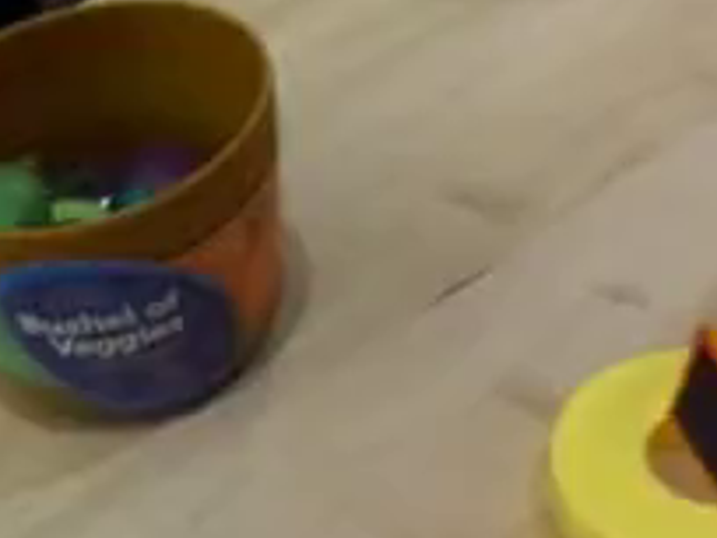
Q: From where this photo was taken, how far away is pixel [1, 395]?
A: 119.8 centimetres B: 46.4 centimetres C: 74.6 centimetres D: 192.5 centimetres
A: B
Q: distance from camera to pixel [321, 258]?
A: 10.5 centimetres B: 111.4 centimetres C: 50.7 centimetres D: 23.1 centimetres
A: C
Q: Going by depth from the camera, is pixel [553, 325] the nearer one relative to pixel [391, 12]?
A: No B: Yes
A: B
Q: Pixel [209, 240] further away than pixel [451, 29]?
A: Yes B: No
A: B
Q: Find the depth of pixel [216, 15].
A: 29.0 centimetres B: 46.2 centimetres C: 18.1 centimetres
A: B
